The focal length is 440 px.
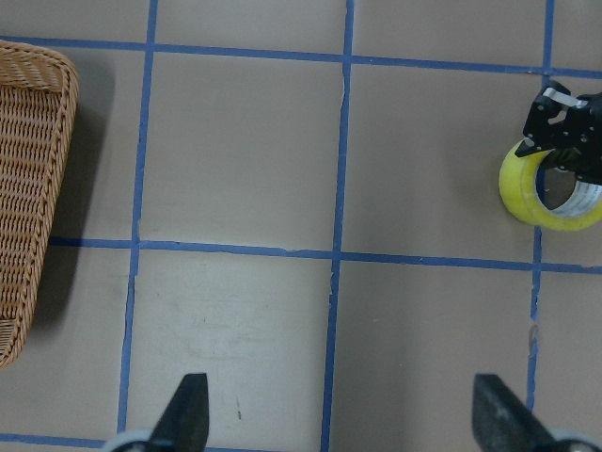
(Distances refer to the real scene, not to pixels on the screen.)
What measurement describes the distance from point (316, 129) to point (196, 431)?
0.437 m

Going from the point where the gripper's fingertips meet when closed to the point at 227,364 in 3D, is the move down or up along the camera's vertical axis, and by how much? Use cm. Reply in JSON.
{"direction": "down", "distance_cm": 10.4}

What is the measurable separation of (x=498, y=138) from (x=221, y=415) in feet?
1.532

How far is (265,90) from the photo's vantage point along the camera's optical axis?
1.730 feet

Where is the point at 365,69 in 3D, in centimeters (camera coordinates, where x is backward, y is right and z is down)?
(-52.9, 7.5, -19.2)

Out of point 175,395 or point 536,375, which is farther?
point 536,375

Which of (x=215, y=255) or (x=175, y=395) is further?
(x=215, y=255)

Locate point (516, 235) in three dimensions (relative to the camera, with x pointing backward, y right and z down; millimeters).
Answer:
(-524, 257, 10)

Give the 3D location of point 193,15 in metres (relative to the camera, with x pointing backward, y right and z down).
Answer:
(-0.530, -0.134, -0.258)

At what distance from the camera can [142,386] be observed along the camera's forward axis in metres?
0.514

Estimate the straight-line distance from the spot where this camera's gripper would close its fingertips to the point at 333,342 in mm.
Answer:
366

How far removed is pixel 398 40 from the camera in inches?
20.87

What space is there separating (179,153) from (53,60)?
158 mm

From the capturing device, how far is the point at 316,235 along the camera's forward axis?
1.712 feet

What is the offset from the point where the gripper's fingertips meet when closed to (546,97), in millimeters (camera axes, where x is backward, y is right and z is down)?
(-224, 201, -172)

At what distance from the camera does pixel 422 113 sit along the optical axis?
0.527 m

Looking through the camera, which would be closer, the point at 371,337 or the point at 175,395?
the point at 175,395

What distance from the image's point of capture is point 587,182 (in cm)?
43.2

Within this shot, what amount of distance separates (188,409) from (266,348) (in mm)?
404

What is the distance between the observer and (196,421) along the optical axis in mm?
131

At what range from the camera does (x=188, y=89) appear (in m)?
0.527

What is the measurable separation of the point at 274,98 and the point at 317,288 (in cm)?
23.5

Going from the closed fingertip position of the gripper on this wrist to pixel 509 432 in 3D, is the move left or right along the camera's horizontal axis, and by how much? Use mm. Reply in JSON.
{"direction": "right", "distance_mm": 44}

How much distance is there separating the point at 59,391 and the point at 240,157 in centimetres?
34.9

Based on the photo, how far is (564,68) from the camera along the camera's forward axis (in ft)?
1.739
